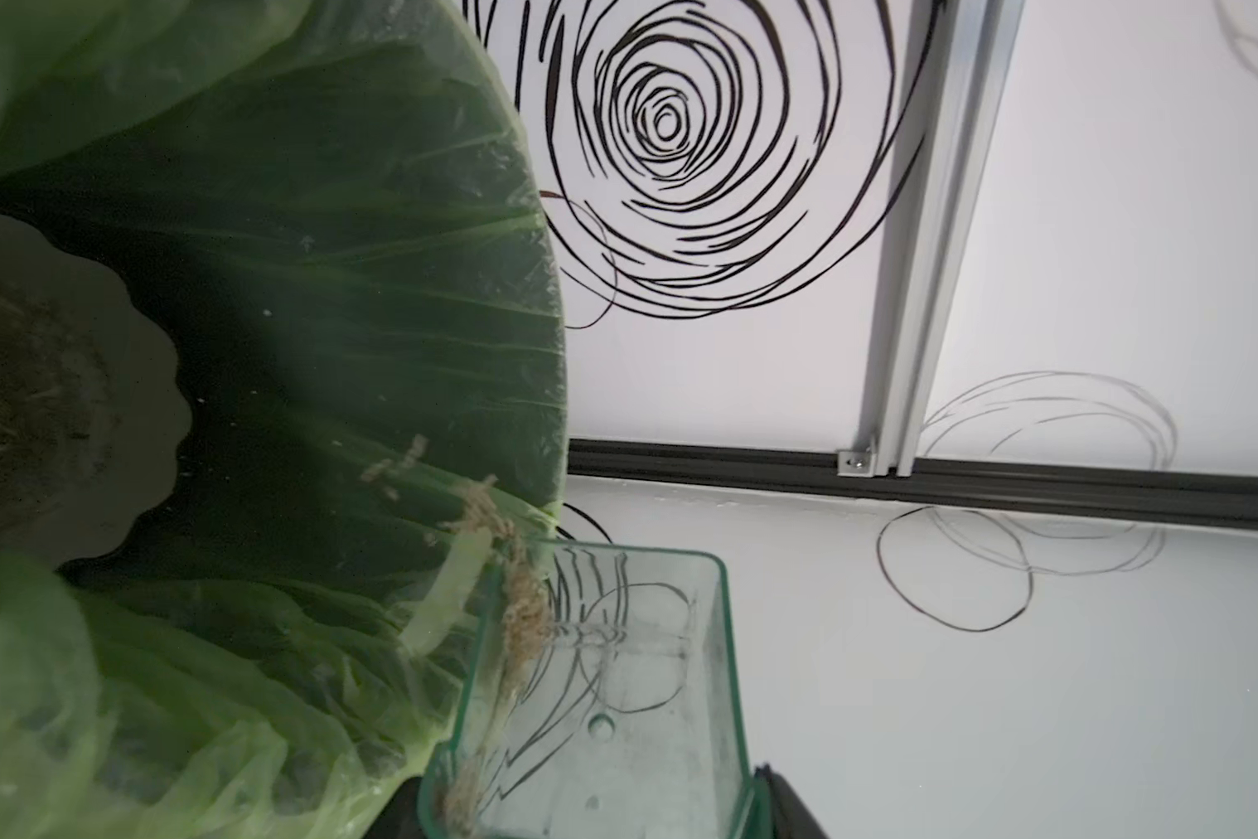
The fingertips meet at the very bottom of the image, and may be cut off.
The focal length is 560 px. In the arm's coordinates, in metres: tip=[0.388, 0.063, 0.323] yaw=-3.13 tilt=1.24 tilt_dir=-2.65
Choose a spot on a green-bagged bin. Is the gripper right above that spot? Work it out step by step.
Green-bagged bin: at (118, 747)
Going straight down, the gripper lands at: (279, 725)
Error right in the image ~ -0.034 m
Error up in the image ~ 0.011 m, after correcting for the viewing angle (in raw pixels, the point is below the landing spot)
Image right, in the arm's axes = (cos(yaw), sin(yaw)) = (cos(-3.13), sin(-3.13)) = (-1.000, -0.012)
Image up, in the arm's axes = (-sin(yaw), cos(yaw)) = (0.012, -1.000)
Move = error right * image right + error up * image up = -0.034 * (-1.000, -0.012) + 0.011 * (0.012, -1.000) = (0.034, -0.011) m
Target = tip + move = (0.388, 0.063) + (0.034, -0.011) = (0.422, 0.052) m
Length of the move = sqrt(0.034**2 + (-0.011)**2) = 0.036 m
Lined up (within 0.02 m)? 0.036 >= 0.02, so no
